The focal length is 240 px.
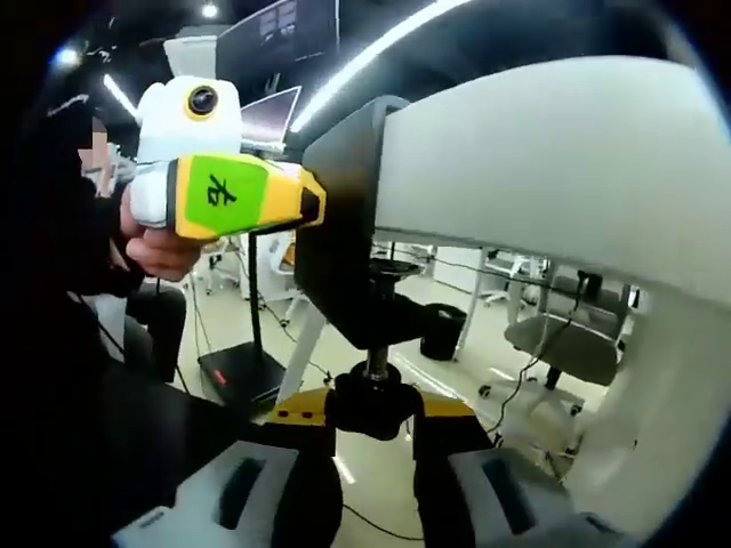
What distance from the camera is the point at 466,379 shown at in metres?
1.16

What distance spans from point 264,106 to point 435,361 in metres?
1.51

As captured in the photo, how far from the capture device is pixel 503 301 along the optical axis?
2772 millimetres

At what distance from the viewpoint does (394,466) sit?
2.013ft

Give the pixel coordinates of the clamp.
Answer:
[343,246]

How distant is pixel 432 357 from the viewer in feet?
4.53

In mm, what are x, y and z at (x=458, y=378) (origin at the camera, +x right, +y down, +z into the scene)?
(447, 567, 1167)

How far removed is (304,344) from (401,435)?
0.51m

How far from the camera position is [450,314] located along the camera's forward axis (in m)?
1.52

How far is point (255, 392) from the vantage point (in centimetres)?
75.9

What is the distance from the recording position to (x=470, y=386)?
43.09 inches

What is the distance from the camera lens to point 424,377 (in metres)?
1.17

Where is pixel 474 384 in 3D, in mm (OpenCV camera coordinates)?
(524, 587, 1112)

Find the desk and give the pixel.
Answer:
(126, 440)
